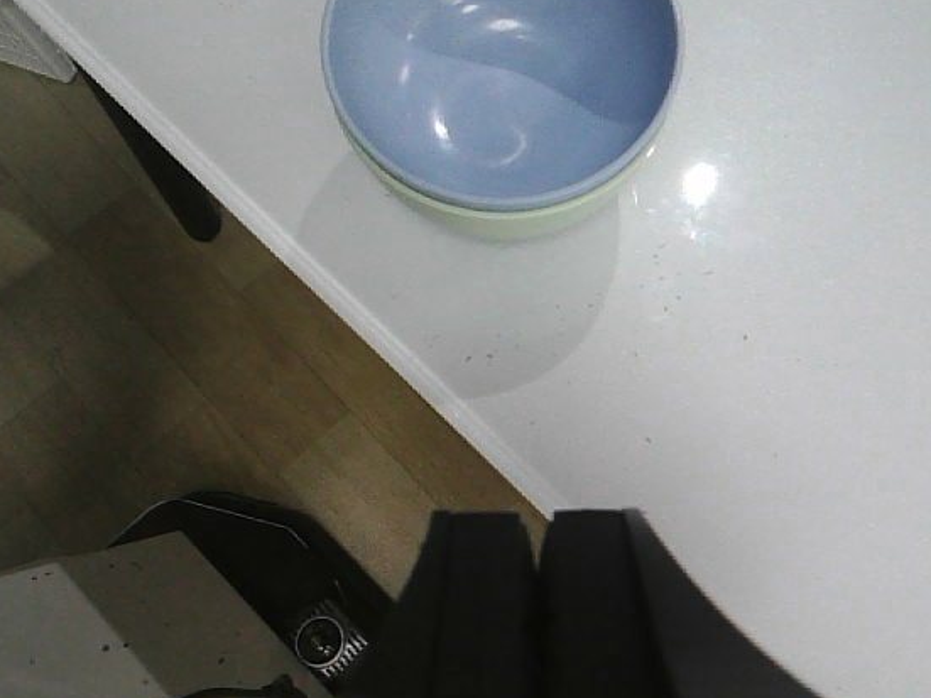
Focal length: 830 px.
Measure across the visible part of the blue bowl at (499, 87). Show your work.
Physical size ≈ 12.6 cm
Opposite edges: (328, 87), (671, 87)
Size in the image = 671 - 328 = 343 px
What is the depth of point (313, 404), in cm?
115.7
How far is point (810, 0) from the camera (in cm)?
41.0
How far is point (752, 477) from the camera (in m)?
0.329
